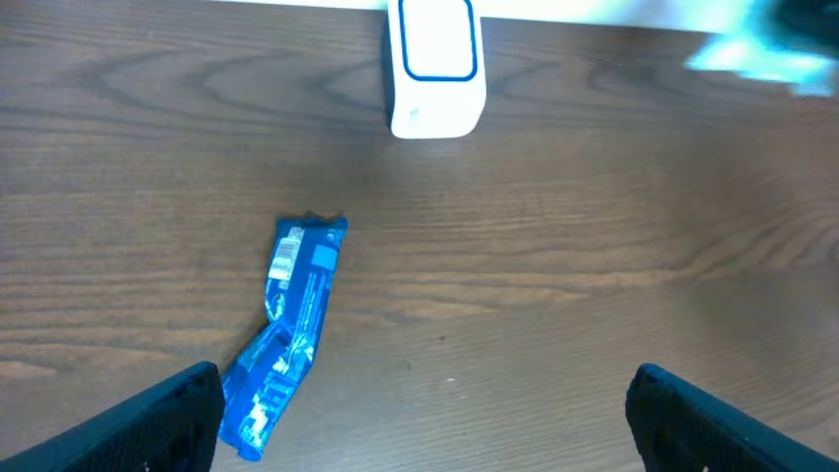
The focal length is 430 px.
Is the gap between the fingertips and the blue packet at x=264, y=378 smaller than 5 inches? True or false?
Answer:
false
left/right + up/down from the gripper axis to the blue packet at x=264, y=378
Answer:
left by 4.5 inches, then down by 6.0 inches
